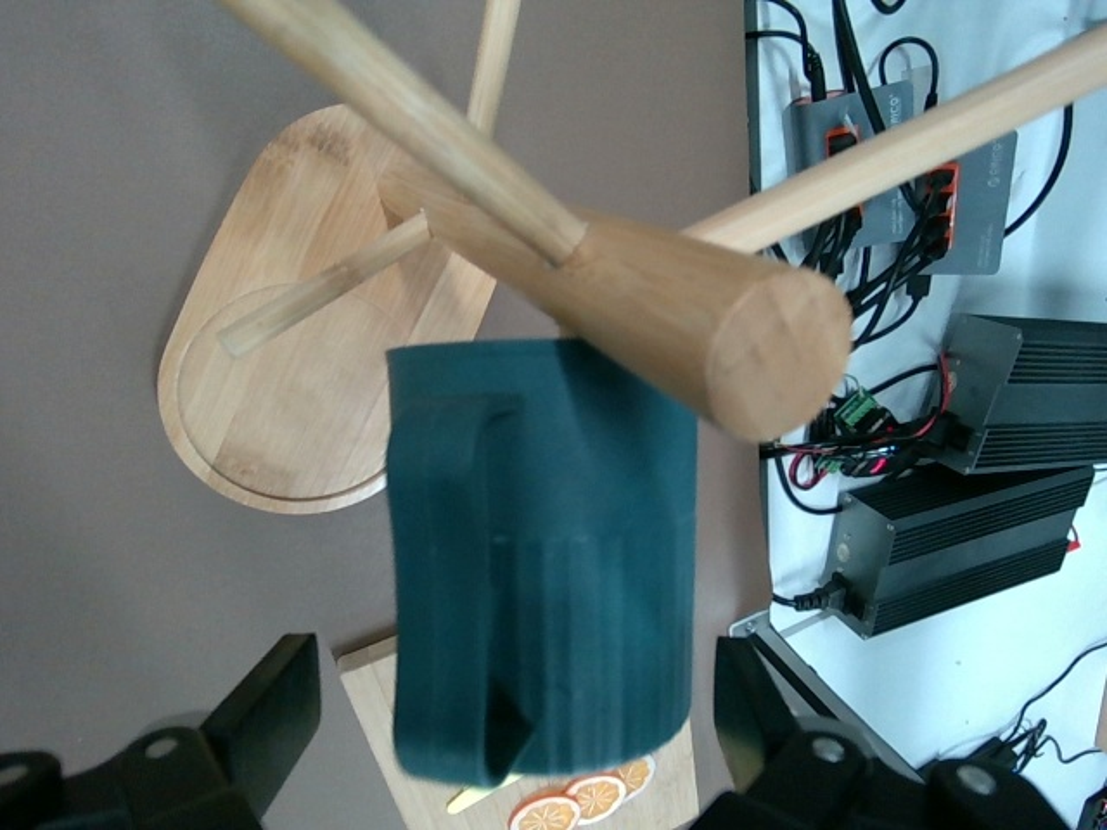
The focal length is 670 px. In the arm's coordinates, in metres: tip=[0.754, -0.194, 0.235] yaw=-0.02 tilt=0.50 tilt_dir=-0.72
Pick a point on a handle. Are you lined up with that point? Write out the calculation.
Handle: at (462, 730)
Where the gripper would land: (516, 675)
Error right in the picture ≈ -0.020 m
Error up in the picture ≈ 0.020 m, after correcting for the viewing angle (in raw pixels, the point is below the landing spot)
Picture right, in the arm's axes = (cos(yaw), sin(yaw)) = (cos(-0.02), sin(-0.02)) = (1.000, -0.020)
Picture up, in the arm's axes = (-sin(yaw), cos(yaw)) = (0.020, 1.000)
Move = error right × picture right + error up × picture up = -0.020 × (1.000, -0.020) + 0.020 × (0.020, 1.000) = (-0.020, 0.020) m
Target = tip + move = (0.754, -0.194) + (-0.020, 0.020) = (0.734, -0.174) m
Distance to move = √((-0.020)² + 0.020²) = 0.028 m
Lined up (within 0.02 m)? 0.028 ≥ 0.02, so no
